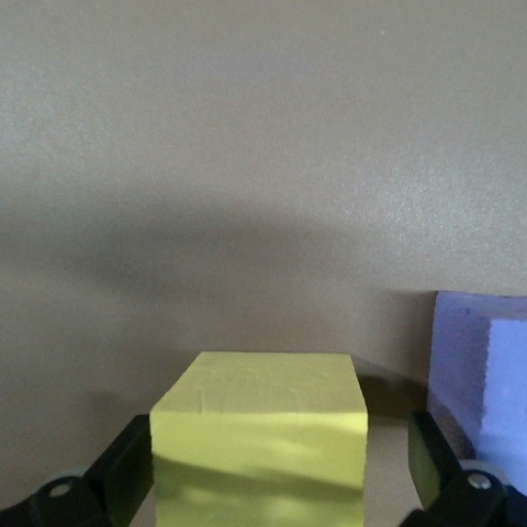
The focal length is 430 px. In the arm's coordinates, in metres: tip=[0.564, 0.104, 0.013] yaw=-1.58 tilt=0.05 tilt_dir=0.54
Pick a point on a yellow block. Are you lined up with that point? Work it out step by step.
Yellow block: at (259, 433)
Spot straight below the gripper: (284, 419)
Gap right in the picture ≈ -0.003 m
Gap up in the picture ≈ 0.015 m (measured in the arm's xy plane; from this camera angle, the point appears below the landing spot)
Picture right, in the arm's axes = (cos(yaw), sin(yaw)) = (cos(-1.58), sin(-1.58)) = (-0.009, -1.000)
Picture up, in the arm's axes = (-sin(yaw), cos(yaw)) = (1.000, -0.009)
Move = gap right × picture right + gap up × picture up = -0.003 × (-0.009, -1.000) + 0.015 × (1.000, -0.009) = (0.015, 0.003) m
Target = tip + move = (0.564, 0.104) + (0.015, 0.003) = (0.579, 0.107) m
Length of the move = √(0.015² + 0.003²) = 0.015 m
Lined up (within 0.02 m)? 0.015 < 0.02, so yes
